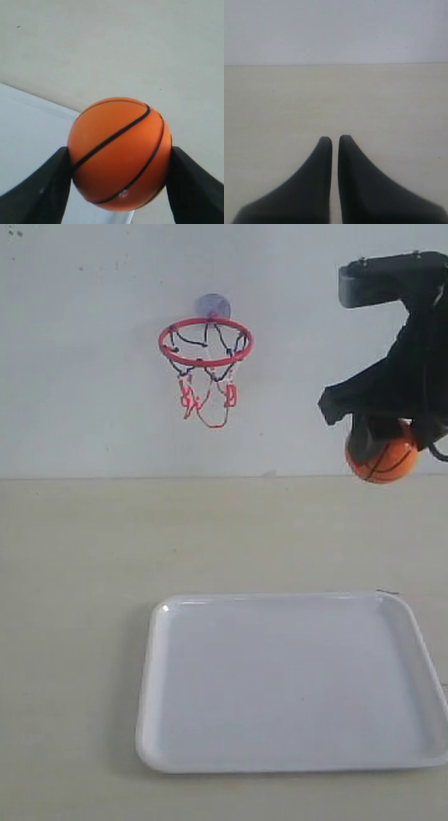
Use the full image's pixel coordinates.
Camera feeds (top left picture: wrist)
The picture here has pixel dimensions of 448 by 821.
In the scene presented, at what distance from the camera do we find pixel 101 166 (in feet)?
0.33

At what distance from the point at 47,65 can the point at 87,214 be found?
0.21 m

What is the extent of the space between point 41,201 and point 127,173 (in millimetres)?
37

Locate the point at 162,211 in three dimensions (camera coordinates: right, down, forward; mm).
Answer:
(67, 132, 310)

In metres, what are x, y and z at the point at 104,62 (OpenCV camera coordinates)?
(-0.011, -0.072, 0.336)

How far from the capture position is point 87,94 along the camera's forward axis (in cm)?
33.1

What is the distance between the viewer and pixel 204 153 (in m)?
0.32

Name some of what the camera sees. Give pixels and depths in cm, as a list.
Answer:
- orange ball (119, 153): 9.9 cm

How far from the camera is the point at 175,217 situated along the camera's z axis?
0.341 feet

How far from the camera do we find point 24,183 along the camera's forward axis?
0.08m

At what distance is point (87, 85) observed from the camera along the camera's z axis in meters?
0.33

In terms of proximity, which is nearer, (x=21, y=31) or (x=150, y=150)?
(x=150, y=150)

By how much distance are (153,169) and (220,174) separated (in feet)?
0.84

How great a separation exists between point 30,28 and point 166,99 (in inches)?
8.91

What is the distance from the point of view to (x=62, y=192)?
0.328 ft

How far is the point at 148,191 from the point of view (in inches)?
4.10

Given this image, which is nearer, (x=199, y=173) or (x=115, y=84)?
(x=199, y=173)

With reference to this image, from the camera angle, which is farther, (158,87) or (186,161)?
(158,87)
